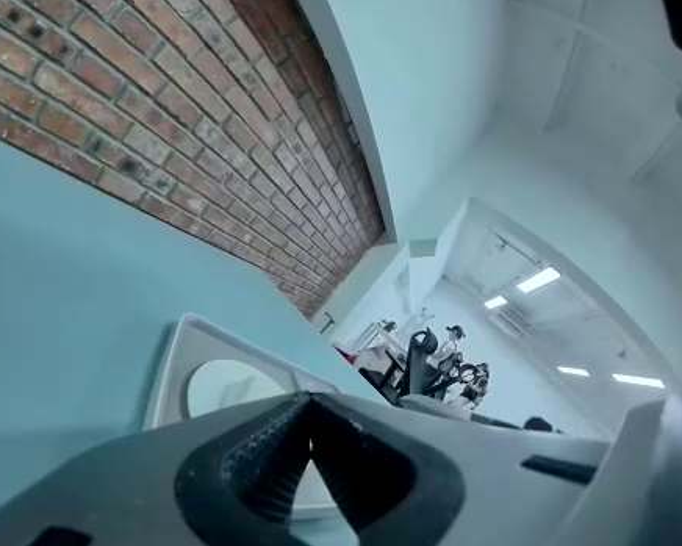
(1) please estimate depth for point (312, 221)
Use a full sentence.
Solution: Point (312, 221) has a depth from the camera of 107.8 centimetres.
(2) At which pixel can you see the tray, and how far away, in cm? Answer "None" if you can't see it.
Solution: (172, 349), 20.2 centimetres
